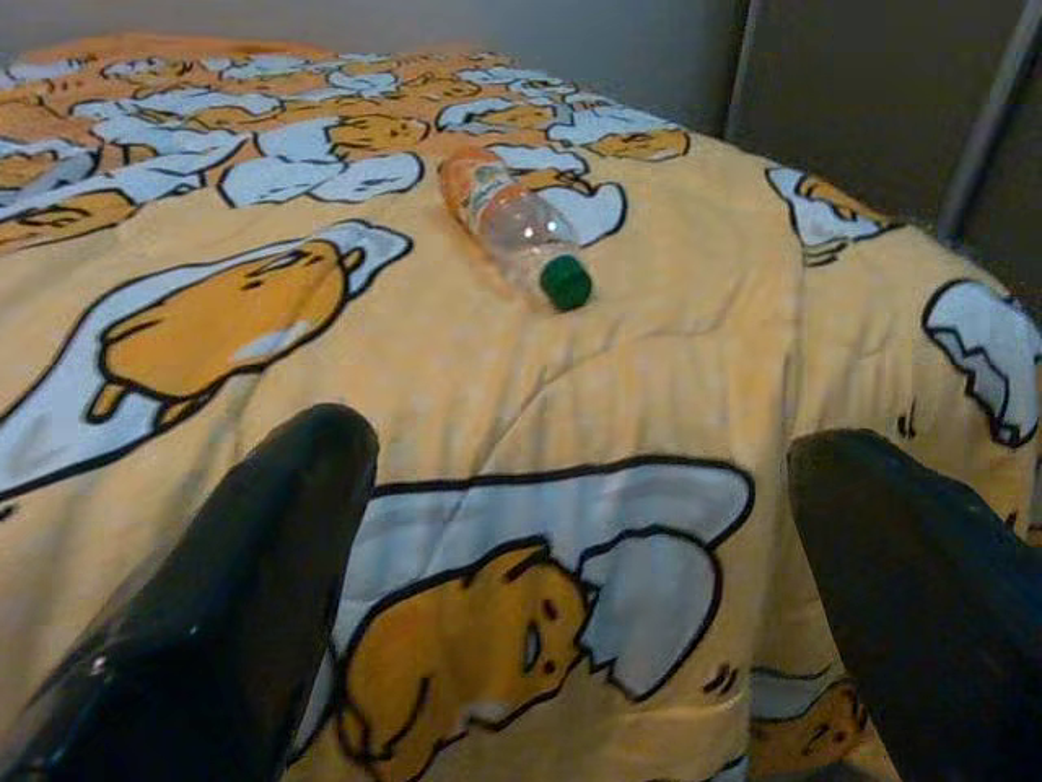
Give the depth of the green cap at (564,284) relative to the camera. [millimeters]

387 millimeters

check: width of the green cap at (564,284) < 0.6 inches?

no

